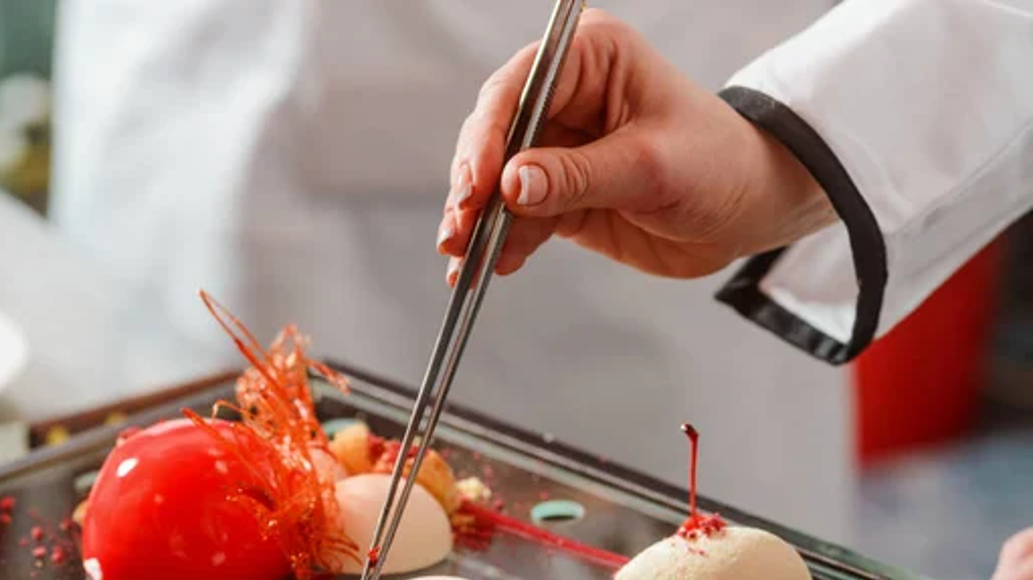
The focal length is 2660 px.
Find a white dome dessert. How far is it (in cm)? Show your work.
Pixel: (718, 578)
Edge pixels: (617, 578), (811, 578)
Size in the image = 811 − 617 = 194 px
Real size ≈ 6.4 cm
Depth = focal length × real size ÷ size in the image = 2660 × 6.4 ÷ 194 = 87.8 cm
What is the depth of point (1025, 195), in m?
1.032
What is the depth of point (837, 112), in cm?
97.7
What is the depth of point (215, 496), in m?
0.912
